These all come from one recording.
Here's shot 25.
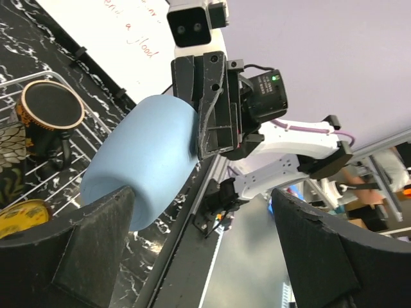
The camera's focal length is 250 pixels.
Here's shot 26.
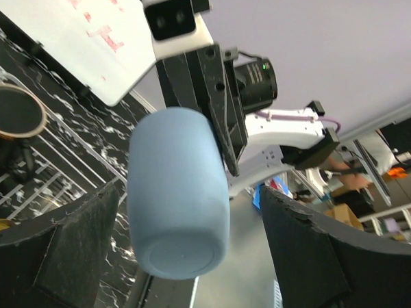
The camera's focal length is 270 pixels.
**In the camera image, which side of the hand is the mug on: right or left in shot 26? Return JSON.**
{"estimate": "left"}

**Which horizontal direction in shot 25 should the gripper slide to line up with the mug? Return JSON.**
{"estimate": "left"}

